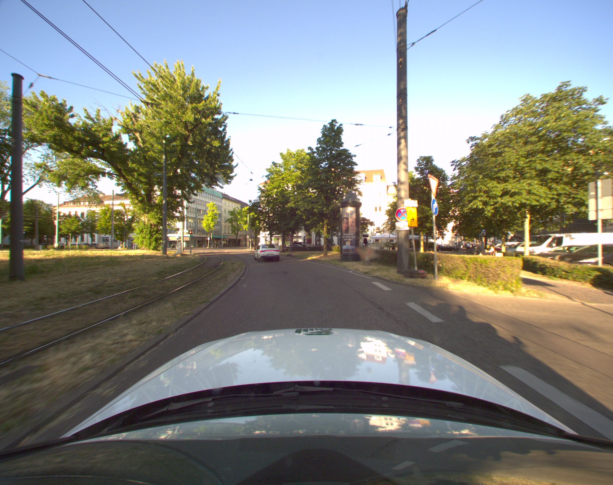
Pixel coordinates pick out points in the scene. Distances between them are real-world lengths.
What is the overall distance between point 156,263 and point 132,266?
2377mm

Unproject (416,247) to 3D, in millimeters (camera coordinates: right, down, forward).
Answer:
(16601, 923, 35916)

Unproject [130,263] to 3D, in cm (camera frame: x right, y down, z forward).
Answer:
(-1098, 133, 1398)

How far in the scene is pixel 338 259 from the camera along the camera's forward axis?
18.7 m

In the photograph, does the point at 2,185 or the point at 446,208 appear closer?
the point at 2,185

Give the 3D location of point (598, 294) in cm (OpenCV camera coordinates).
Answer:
(788, 143, 629)

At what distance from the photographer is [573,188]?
12.0m

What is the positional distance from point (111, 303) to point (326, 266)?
1048cm

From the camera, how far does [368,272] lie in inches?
431

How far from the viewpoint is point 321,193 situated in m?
20.4

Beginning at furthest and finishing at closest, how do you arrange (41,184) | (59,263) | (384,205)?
(384,205) > (41,184) > (59,263)

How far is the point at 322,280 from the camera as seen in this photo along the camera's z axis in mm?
9316

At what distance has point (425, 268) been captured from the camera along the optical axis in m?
10.4

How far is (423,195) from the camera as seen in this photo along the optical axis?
20.8 metres

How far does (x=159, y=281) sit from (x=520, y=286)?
12.5 meters

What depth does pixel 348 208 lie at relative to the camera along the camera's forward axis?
16.9 meters

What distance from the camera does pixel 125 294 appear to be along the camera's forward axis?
7097 mm

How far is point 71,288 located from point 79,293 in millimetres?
663

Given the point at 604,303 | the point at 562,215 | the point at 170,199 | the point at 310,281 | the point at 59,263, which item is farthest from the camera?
the point at 170,199

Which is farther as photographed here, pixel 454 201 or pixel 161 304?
pixel 454 201

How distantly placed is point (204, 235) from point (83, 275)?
6640 cm

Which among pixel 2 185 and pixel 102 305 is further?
pixel 2 185

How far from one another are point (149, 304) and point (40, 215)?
75638 millimetres
